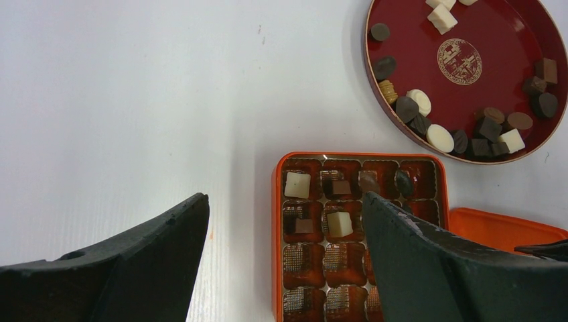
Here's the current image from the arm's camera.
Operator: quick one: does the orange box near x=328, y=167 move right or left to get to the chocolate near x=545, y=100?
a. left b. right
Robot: b. right
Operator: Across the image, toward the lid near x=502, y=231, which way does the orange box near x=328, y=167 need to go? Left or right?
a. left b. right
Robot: b. right
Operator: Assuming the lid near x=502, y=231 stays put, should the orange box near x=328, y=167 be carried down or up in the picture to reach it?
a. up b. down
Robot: b. down
